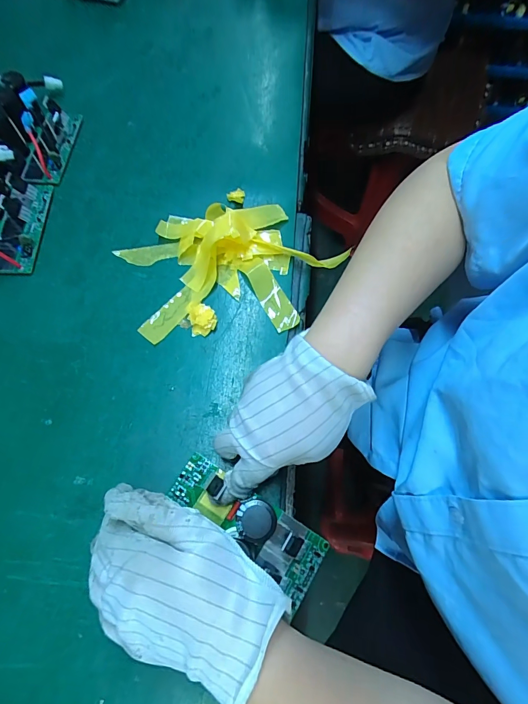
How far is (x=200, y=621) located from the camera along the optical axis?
0.658ft

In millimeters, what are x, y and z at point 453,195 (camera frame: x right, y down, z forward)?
(145, -120, 281)

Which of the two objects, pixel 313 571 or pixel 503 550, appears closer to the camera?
pixel 503 550

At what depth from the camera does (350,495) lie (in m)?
0.76

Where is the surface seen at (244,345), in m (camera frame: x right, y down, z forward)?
(-0.020, -0.007, 0.374)

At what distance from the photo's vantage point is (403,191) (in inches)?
12.40

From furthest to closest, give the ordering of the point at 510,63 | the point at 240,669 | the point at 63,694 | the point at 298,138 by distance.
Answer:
the point at 510,63, the point at 298,138, the point at 63,694, the point at 240,669

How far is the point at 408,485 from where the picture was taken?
11.86 inches

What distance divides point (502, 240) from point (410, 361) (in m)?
0.19

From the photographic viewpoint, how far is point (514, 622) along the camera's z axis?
21.4 centimetres

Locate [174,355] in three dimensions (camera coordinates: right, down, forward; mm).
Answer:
(-90, 4, 369)

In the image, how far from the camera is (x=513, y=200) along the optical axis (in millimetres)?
239

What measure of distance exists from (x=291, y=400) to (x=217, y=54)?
1.844 feet

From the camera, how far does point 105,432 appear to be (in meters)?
0.34

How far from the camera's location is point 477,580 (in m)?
0.24

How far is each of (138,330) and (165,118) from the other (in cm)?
30.1

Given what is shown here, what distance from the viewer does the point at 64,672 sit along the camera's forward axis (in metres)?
0.28

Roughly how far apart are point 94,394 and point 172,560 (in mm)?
196

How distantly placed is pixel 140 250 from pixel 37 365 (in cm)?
16.2

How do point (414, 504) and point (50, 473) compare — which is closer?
point (414, 504)

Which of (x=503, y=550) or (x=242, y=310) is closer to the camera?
(x=503, y=550)

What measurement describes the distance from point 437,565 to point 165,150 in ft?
1.73

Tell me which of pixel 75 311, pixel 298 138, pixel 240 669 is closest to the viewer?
pixel 240 669
